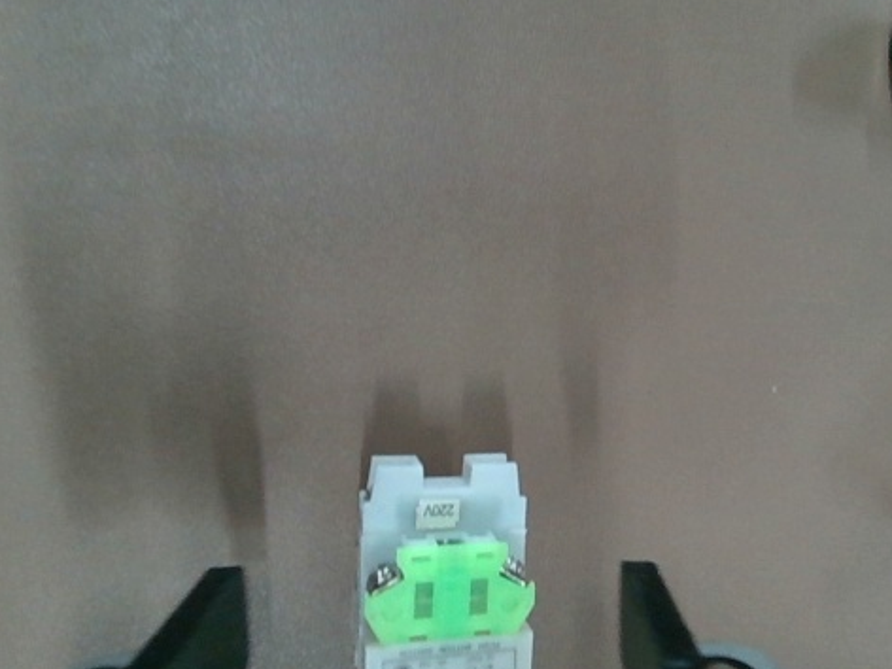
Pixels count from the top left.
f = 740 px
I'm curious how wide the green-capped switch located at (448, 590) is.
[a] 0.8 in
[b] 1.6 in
a
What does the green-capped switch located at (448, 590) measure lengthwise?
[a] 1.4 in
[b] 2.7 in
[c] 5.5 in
a
